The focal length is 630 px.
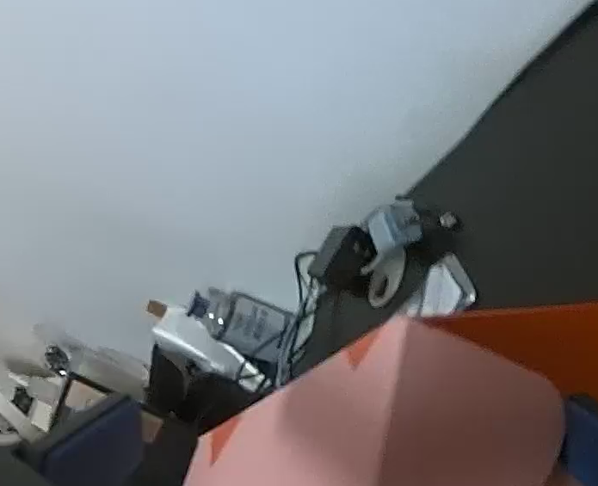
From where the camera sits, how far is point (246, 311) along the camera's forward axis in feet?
2.694

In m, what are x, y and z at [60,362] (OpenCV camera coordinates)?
(-0.438, 0.216, 1.098)

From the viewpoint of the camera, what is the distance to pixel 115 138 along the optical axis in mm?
645

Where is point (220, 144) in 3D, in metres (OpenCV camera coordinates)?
(-0.077, -0.096, 0.621)

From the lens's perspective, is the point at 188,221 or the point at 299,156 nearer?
the point at 299,156

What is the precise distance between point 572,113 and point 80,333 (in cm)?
91.3

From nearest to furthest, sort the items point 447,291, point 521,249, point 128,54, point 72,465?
point 72,465
point 521,249
point 447,291
point 128,54

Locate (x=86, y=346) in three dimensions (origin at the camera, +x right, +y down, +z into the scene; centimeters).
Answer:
(-38.5, 18.5, 109.9)

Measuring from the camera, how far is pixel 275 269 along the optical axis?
774 mm

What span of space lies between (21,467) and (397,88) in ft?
1.573

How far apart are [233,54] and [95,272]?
18.53 inches

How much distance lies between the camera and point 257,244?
0.742 m

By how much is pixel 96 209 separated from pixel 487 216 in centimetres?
49.5

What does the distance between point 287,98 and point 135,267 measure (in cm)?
39.4

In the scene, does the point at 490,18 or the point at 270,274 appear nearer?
the point at 490,18

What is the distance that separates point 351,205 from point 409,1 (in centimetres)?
25.1

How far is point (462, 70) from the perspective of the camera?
0.486 metres

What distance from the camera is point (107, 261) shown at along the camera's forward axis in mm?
845

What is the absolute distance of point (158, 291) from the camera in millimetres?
883

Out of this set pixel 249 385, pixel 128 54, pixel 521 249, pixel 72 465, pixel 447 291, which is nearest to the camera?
pixel 72 465

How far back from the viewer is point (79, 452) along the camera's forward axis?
0.348 ft

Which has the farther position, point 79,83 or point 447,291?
point 79,83

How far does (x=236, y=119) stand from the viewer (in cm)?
58.8
